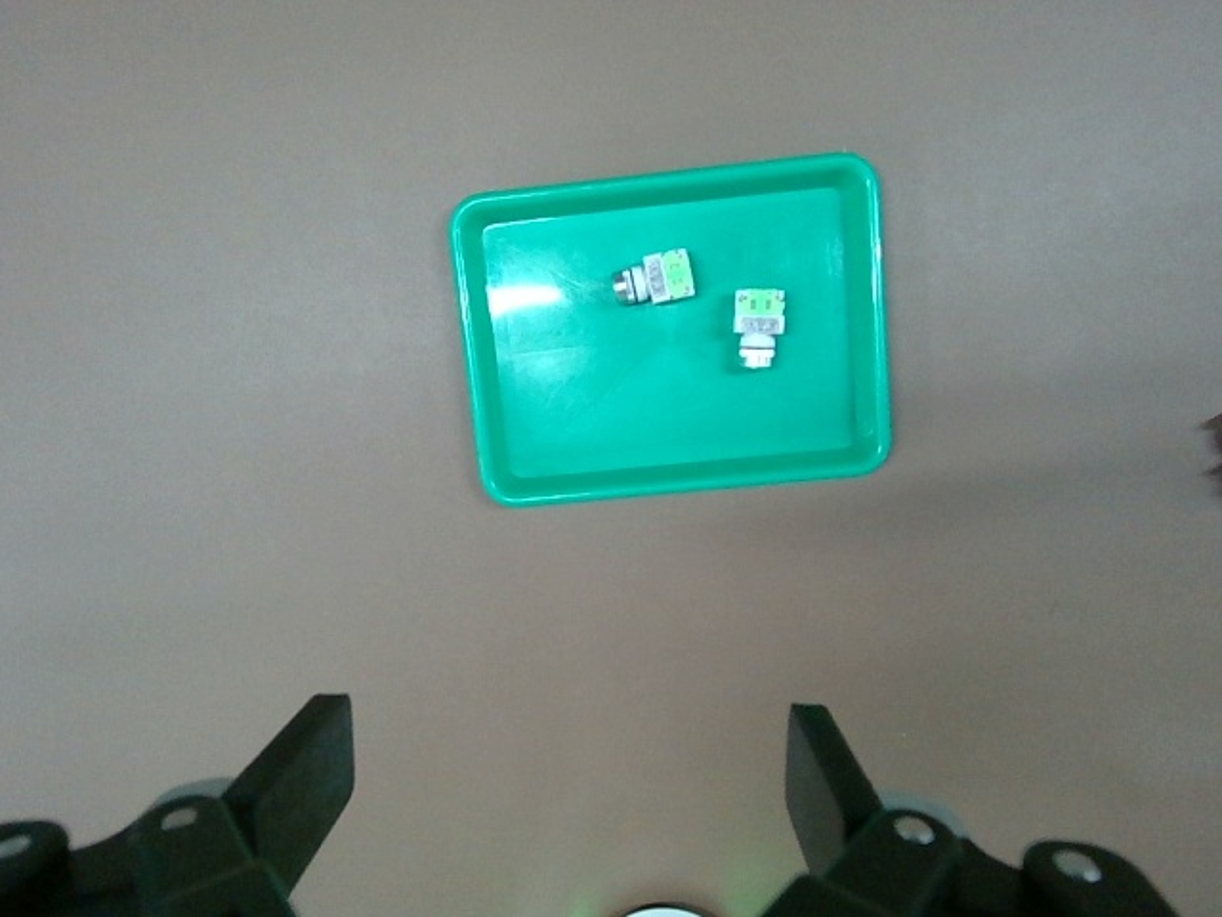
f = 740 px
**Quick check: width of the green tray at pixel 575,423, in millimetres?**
336 millimetres

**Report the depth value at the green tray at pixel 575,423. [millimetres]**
628 millimetres

